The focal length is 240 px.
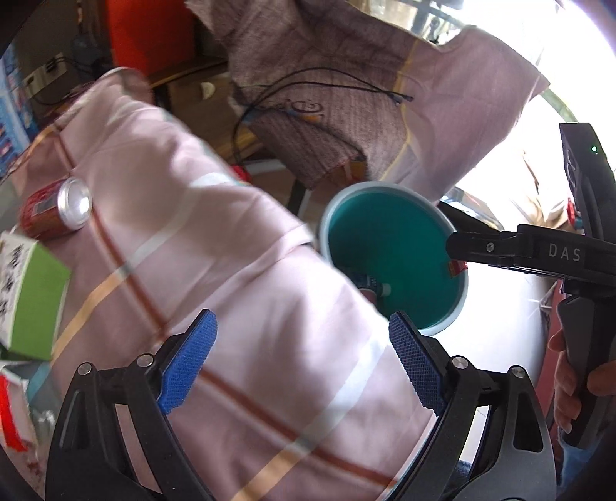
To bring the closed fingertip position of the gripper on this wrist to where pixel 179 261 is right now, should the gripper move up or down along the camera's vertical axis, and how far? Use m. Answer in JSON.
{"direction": "up", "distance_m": 0.026}

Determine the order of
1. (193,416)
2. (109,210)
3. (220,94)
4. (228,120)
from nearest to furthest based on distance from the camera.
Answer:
(193,416) < (109,210) < (220,94) < (228,120)

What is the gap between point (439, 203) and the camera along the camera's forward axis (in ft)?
2.906

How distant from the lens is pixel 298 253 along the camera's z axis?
0.178 m

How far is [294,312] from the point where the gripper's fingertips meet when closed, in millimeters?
24

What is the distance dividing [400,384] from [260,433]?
10.8 centimetres

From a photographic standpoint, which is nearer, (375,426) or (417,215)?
(375,426)

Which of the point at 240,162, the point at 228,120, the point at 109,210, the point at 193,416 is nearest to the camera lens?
the point at 193,416

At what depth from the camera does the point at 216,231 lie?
7.08 inches

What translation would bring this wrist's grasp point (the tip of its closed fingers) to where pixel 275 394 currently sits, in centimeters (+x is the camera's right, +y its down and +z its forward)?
(-1.7, 6.0, 0.5)

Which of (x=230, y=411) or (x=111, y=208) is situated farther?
(x=111, y=208)

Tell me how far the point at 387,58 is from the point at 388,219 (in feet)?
1.410

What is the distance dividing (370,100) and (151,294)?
1.511 feet

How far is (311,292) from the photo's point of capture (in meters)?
0.163

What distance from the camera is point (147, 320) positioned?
0.485 ft

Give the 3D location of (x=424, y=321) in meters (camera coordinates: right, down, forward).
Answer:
(0.186, 0.107, 0.313)

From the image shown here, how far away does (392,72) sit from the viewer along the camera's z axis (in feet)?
1.359

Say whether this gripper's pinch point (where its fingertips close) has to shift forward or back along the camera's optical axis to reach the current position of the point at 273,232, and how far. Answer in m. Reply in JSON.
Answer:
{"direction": "forward", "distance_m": 0.043}

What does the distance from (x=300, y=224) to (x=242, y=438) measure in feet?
0.578

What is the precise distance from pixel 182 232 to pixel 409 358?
0.619 ft

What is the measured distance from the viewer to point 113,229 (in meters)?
0.179

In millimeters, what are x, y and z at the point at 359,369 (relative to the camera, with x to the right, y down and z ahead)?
(41, 84, 148)

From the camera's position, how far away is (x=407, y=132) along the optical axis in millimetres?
397

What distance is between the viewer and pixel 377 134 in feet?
1.167

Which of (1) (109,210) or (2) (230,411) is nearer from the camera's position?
(2) (230,411)

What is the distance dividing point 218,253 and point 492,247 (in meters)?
0.189

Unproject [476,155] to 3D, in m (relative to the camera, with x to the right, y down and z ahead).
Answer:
(0.408, -0.221, 0.410)
